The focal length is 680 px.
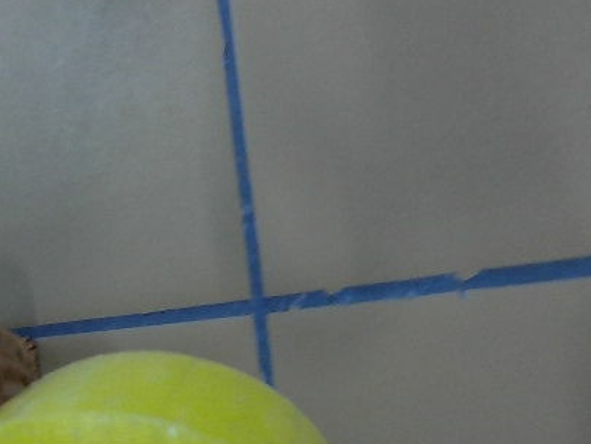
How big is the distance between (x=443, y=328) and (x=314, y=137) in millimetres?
135

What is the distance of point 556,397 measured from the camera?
32.2cm

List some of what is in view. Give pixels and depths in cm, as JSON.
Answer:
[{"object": "tape", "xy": [148, 435], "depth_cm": 10.5}]

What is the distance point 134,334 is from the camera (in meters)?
0.471

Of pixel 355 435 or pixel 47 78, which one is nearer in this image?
pixel 355 435

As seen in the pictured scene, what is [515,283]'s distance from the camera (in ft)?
1.102

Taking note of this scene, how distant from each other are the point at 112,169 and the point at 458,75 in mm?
259

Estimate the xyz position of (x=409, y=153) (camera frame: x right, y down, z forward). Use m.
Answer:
(0.062, -0.037, 0.372)

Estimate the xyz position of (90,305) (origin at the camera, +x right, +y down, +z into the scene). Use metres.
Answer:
(-0.152, 0.062, 0.497)

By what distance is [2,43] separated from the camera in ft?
1.890

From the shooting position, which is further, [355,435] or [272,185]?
[272,185]

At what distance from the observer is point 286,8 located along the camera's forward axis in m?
0.422

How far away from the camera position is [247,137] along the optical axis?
43.1 cm

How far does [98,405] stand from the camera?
0.359 feet

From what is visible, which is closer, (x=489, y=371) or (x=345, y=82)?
(x=489, y=371)

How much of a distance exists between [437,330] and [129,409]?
10.56 inches

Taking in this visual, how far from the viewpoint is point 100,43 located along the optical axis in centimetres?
50.9

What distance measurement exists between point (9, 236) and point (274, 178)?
0.264 m
